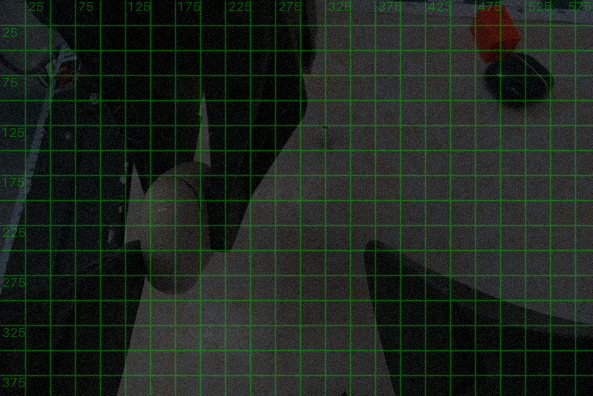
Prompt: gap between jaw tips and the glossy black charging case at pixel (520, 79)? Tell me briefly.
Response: Estimated at 31.1 centimeters.

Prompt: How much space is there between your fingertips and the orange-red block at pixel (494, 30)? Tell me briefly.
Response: Something like 34.6 centimeters.

